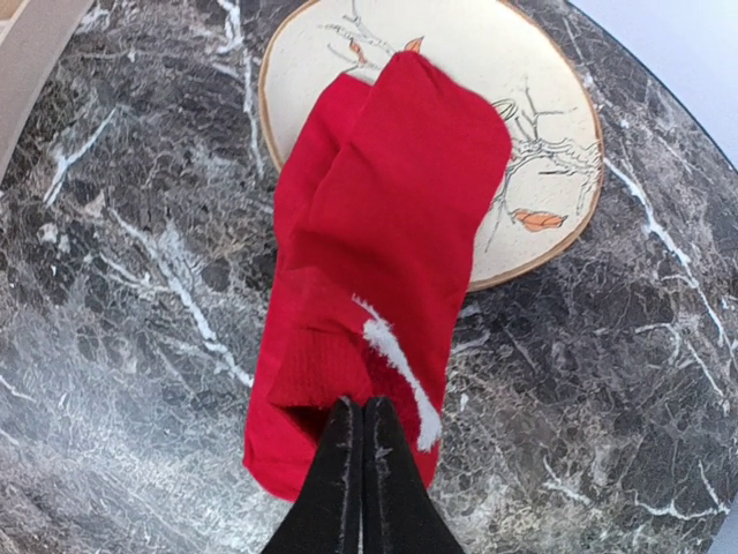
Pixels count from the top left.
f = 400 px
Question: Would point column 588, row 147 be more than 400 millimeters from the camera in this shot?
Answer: No

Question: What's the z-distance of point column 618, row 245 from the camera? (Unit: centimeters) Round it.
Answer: Approximately 23 centimeters

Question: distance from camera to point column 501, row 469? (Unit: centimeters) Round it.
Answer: Approximately 20 centimeters

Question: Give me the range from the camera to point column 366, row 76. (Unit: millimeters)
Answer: Approximately 202 millimeters

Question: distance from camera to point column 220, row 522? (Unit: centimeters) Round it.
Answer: Approximately 18 centimeters

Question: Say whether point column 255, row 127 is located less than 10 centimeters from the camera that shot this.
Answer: No

